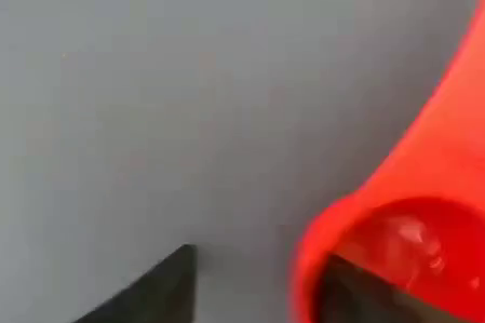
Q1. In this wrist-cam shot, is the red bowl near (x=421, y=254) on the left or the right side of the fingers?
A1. Right.

